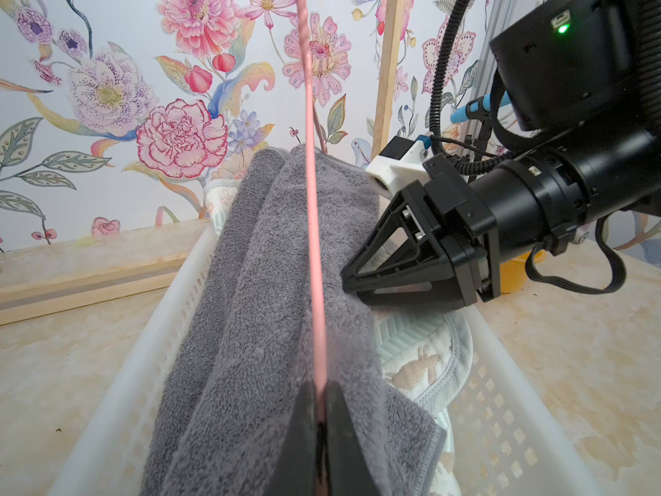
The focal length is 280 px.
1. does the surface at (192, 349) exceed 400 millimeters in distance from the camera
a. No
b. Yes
a
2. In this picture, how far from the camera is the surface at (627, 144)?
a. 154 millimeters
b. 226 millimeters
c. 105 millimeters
a
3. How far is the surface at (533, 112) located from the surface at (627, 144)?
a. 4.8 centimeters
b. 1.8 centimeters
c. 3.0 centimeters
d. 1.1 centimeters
a
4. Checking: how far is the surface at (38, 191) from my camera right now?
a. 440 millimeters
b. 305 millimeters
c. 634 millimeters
a
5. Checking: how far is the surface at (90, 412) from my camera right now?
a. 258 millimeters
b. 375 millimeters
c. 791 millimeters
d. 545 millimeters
a
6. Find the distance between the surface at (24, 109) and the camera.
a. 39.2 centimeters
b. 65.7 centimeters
a
